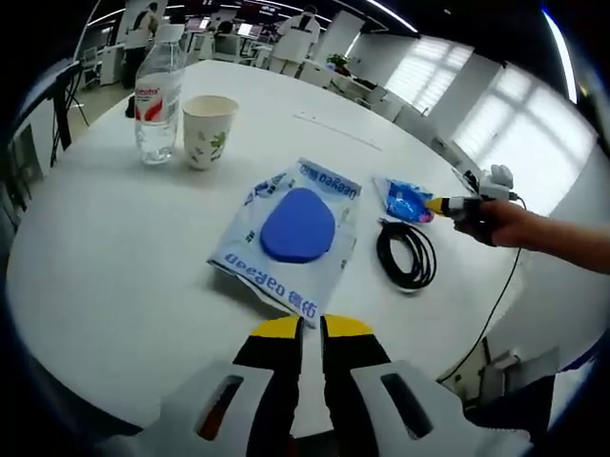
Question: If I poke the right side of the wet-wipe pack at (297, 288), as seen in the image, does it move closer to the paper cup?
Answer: yes

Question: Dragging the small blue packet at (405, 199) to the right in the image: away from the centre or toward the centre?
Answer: away from the centre

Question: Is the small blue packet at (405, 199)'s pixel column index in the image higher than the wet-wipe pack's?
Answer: yes

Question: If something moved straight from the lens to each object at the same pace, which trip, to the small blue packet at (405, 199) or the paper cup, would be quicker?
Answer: the paper cup

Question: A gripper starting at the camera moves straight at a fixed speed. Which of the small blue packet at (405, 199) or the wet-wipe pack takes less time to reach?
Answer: the wet-wipe pack

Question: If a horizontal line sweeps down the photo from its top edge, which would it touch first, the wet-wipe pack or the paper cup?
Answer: the paper cup

